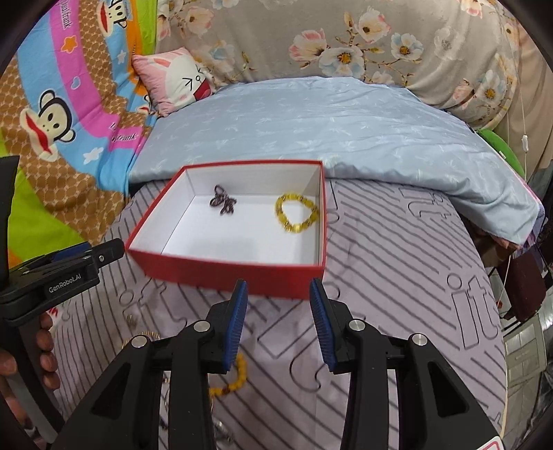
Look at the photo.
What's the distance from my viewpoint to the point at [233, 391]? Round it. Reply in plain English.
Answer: Approximately 16 centimeters.
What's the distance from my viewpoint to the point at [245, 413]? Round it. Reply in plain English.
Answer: Approximately 15 centimeters.
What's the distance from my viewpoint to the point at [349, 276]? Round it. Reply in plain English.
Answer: Approximately 24 centimeters.
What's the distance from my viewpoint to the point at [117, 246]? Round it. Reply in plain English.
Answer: Approximately 15 centimeters.
